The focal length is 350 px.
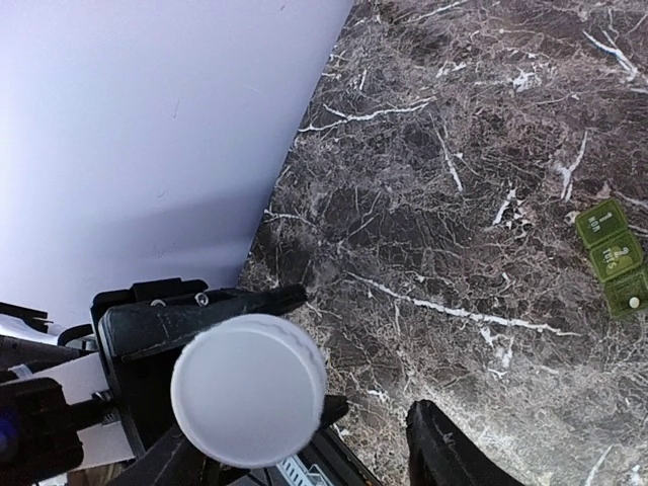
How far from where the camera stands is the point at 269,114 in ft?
2.073

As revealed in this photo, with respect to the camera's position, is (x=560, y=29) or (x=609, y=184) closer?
(x=609, y=184)

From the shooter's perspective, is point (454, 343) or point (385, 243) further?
point (385, 243)

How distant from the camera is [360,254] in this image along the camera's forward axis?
0.427 m

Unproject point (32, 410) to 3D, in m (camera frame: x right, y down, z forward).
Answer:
(-0.093, 0.055, 0.079)

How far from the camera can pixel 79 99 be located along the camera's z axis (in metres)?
0.442

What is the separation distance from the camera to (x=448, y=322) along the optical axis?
31.6 centimetres

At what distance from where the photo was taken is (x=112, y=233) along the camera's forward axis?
0.553 m

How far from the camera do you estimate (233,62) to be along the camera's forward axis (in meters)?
0.558

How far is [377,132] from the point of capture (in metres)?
0.452

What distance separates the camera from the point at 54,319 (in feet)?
1.747

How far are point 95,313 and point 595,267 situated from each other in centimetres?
31.6

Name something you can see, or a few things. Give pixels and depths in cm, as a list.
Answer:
- cap [248, 389]: 5.9 cm

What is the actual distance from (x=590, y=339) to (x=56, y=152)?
2.381ft

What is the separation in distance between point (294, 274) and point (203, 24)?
0.462 metres

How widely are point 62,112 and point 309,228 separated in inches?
17.82

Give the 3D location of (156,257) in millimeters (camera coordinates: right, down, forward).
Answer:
(-300, 26, 613)

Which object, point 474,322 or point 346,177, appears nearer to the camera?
point 474,322
